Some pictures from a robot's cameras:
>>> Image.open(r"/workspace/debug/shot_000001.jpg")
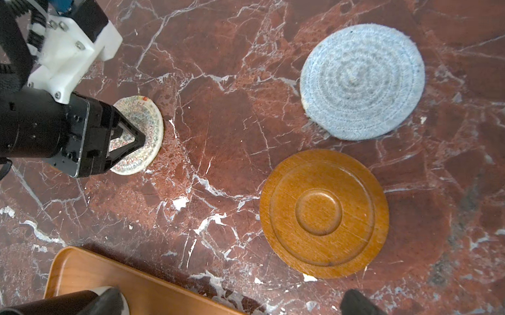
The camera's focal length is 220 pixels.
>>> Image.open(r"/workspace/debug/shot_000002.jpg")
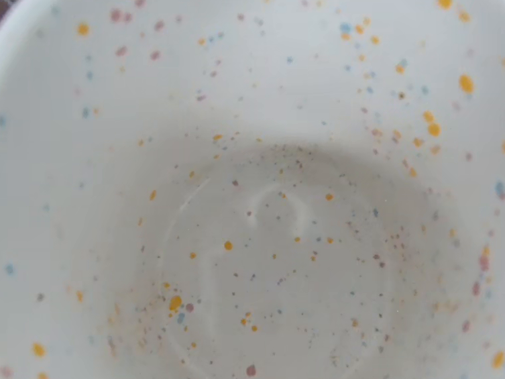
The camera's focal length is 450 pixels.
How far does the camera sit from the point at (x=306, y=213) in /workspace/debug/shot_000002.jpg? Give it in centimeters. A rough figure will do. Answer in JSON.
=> {"estimate_cm": 13}
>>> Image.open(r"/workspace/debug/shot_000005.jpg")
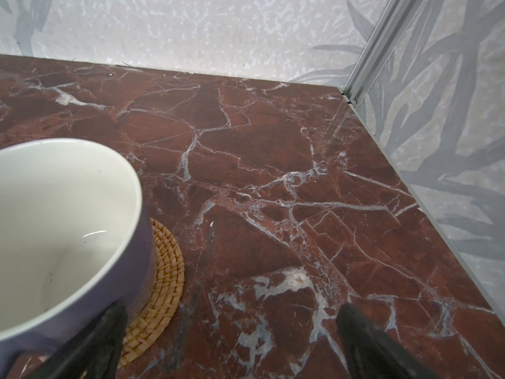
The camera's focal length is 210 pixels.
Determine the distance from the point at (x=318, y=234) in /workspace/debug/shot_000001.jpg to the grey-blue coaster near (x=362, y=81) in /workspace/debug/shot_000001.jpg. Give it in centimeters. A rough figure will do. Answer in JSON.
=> {"estimate_cm": 14}
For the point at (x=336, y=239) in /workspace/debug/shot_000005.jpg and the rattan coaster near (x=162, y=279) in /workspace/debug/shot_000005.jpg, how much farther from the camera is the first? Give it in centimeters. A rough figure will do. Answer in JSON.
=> {"estimate_cm": 6}
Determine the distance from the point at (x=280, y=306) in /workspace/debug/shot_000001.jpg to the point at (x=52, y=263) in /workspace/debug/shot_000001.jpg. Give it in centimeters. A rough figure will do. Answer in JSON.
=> {"estimate_cm": 30}
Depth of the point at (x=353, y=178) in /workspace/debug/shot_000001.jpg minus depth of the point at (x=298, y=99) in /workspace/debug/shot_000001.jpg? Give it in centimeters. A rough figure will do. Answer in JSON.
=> {"estimate_cm": -4}
